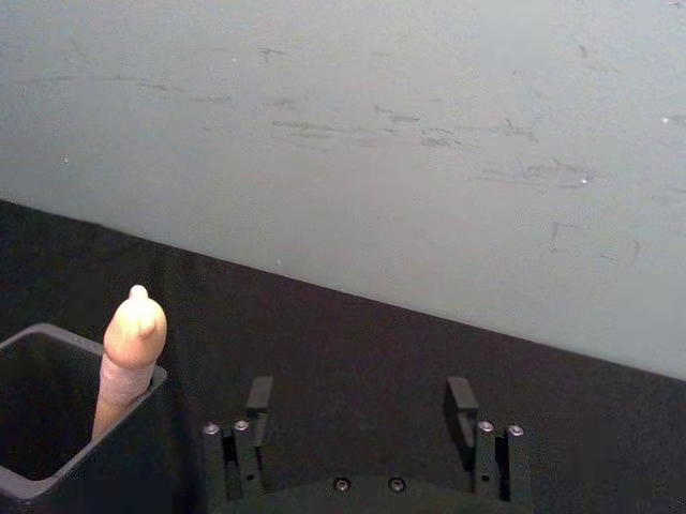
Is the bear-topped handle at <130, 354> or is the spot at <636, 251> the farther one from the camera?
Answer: spot at <636, 251>
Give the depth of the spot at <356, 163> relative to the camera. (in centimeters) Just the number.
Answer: 38.3
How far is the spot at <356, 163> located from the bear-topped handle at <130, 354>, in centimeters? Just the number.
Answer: 29.2
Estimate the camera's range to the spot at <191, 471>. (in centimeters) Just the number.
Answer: 26.3
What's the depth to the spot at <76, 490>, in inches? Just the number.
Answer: 4.6
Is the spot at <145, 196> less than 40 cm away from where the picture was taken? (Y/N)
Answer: N
